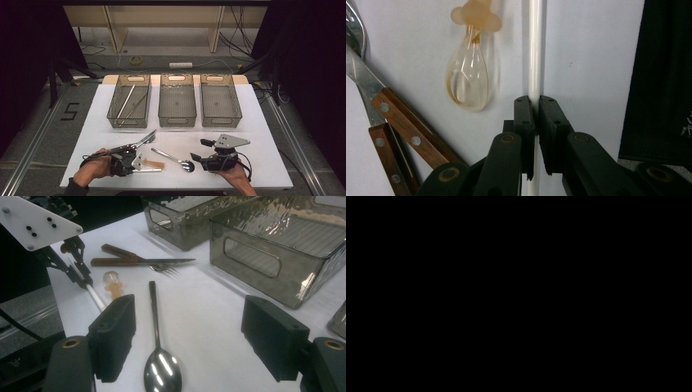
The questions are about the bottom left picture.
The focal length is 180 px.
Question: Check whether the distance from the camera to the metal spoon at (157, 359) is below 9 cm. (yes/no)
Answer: no

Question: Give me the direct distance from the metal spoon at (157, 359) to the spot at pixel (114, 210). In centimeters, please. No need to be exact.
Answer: approximately 119 cm

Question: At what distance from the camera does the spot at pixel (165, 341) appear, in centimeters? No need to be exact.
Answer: approximately 21 cm

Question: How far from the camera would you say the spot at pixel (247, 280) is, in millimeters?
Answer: approximately 253 mm

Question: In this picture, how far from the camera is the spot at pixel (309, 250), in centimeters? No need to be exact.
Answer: approximately 29 cm

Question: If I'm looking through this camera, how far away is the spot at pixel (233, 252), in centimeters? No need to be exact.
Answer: approximately 31 cm

